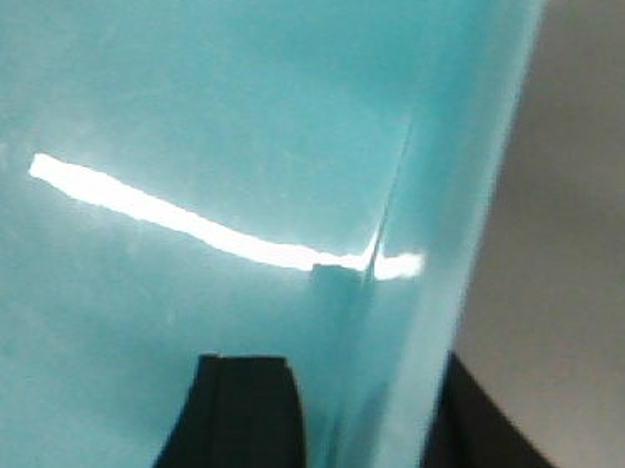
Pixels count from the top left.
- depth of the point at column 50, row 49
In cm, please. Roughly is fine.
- About 18 cm.
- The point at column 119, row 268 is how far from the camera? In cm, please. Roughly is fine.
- About 18 cm.
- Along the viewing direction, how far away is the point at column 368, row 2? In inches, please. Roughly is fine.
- About 8 in.
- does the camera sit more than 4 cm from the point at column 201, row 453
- Yes.
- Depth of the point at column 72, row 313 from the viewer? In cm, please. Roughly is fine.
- About 18 cm.
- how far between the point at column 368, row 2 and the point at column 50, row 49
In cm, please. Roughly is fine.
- About 7 cm.
